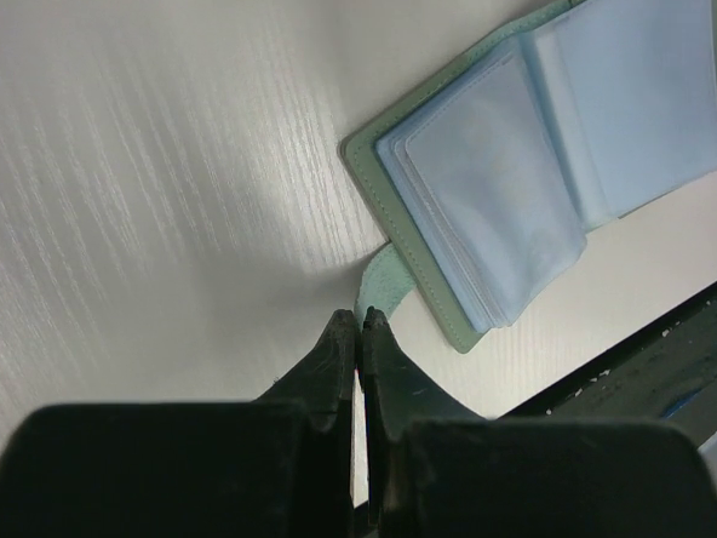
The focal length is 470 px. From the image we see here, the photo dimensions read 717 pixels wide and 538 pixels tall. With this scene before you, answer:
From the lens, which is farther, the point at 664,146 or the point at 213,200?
the point at 664,146

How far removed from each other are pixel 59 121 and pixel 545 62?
0.16 metres

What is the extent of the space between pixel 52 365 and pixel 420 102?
13.7 cm

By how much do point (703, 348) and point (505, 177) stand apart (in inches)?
9.21

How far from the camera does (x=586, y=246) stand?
0.749 feet

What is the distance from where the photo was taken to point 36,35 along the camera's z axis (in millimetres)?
109

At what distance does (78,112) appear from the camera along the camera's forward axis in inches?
4.61

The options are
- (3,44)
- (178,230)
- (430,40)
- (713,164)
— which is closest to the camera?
(3,44)

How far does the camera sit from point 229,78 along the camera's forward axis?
0.432 ft

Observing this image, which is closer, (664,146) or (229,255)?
(229,255)

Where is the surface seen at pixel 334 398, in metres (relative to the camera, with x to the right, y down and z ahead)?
(-0.004, 0.022, 0.080)

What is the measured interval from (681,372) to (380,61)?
28.6cm

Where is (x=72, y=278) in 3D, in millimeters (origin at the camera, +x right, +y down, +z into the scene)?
(-77, 2, 127)

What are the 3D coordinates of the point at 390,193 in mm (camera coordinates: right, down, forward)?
(11, -26, 165)

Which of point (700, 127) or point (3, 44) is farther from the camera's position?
point (700, 127)

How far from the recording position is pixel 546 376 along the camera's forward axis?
0.24m

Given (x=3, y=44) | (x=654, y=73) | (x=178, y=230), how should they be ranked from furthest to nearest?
(x=654, y=73) → (x=178, y=230) → (x=3, y=44)

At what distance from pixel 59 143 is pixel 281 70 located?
6.2cm

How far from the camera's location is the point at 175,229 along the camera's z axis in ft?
0.45

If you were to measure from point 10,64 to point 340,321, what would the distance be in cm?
10.1

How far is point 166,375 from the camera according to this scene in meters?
0.15

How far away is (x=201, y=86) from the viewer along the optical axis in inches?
5.07

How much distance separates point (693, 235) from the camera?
0.897 ft
